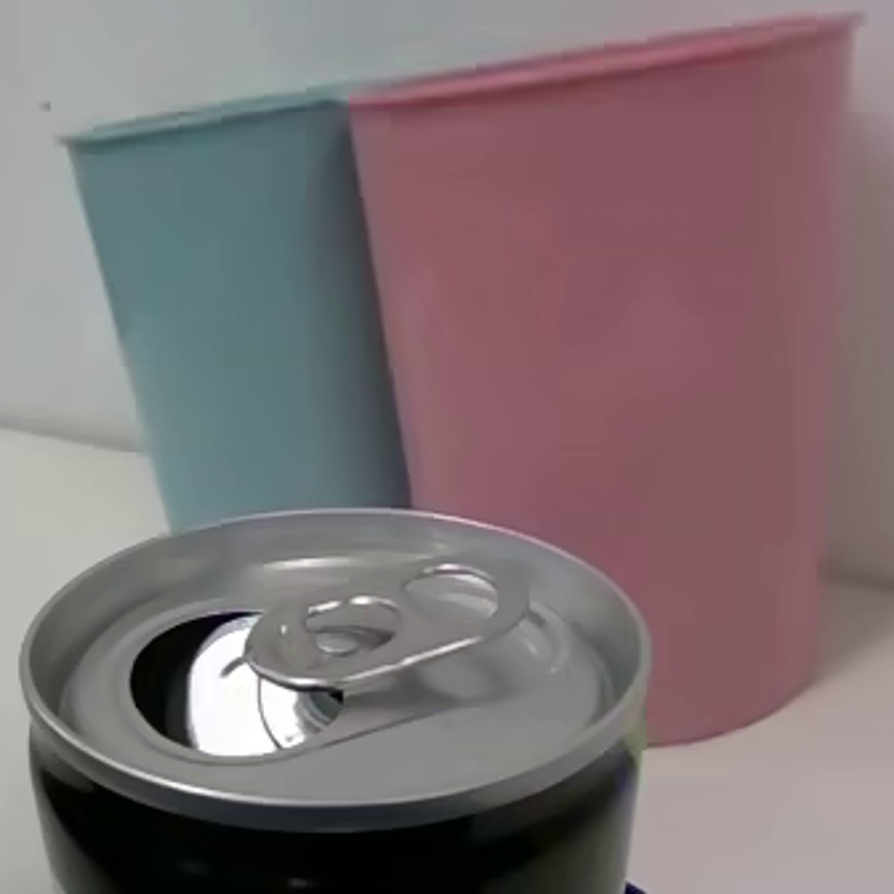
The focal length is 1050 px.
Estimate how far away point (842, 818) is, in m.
0.318
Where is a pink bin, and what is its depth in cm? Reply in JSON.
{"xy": [634, 315], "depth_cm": 30.0}
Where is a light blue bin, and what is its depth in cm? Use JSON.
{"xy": [240, 286], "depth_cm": 40.7}
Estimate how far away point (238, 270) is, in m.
0.404
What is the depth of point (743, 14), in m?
0.386
